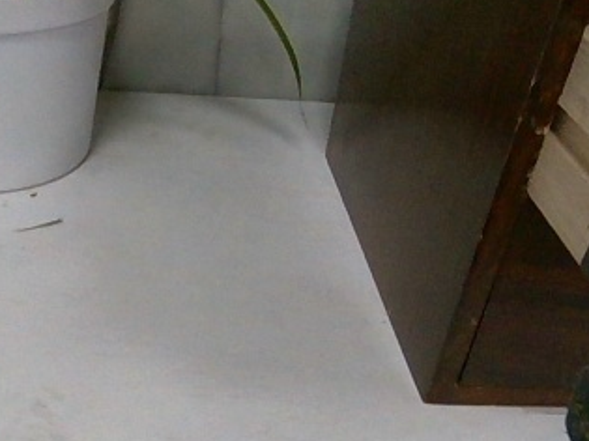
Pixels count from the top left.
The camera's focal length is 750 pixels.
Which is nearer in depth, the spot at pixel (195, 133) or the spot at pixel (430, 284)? spot at pixel (430, 284)
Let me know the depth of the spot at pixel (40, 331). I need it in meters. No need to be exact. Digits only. 0.36
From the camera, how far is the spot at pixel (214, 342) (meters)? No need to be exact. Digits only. 0.37
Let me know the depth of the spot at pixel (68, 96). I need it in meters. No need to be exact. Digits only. 0.45
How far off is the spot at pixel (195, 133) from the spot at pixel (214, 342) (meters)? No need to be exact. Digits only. 0.24
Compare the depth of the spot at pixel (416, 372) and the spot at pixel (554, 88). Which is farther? spot at pixel (416, 372)
